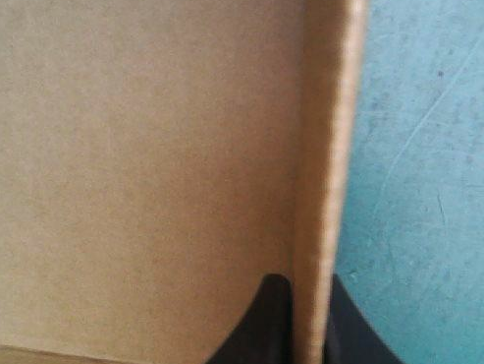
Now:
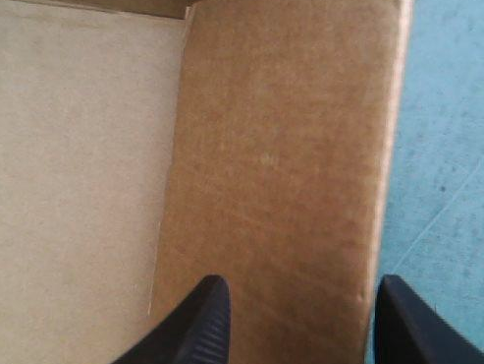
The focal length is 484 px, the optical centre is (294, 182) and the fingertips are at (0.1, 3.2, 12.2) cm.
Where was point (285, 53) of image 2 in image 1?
out of view
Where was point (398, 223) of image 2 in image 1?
[395, 114]
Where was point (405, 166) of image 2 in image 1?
[400, 53]
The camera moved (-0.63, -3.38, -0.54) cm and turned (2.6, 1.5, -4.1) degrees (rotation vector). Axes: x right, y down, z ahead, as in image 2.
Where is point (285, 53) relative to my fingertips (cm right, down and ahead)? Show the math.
Match in image 1: out of view, so can't triangulate
Depth by eye ≈ 12.9 cm
Right of the camera = (x - centre x) * depth / focal length = (285 - 294) * 12.9 / 484 = -0.2 cm
Down from the camera = (y - centre y) * depth / focal length = (53 - 182) * 12.9 / 484 = -3.4 cm
From the fingertips = (right, down, depth) - fingertips = (-0.2, -3.4, 12.9) - (0.1, 3.2, 12.2) = (-0.3, -6.6, 0.7) cm
Would closing now pinch that exact spot? no
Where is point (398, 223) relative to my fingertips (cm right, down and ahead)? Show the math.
Match in image 1: (395, 114)
Lens distortion: small
Without the rotation = (395, 114) rotated by (-2.6, -1.5, 4.1) degrees = (385, 143)
Disparity in y = 143 - 223 = -80 px
Pixels from centre = 143 - 182 = -39 px
Depth = (focal length * move down - pixels from centre * move ahead) / disparity = (484 * (-3.38) - (-39) * (-0.54)) / (-80) = (-1635.92 - 21.06) / (-80) = -1656.98 / (-80) = 20.7 cm
Right of the camera = (x - centre x) * depth / focal length = (398 - 294) * 20.7 / 484 = 4.4 cm
Down from the camera = (y - centre y) * depth / focal length = (223 - 182) * 20.7 / 484 = 1.8 cm
From the fingertips = (right, down, depth) - fingertips = (4.4, 1.8, 20.7) - (0.1, 3.2, 12.2) = (4.3, -1.4, 8.5) cm
Would closing now pinch that exact spot? no
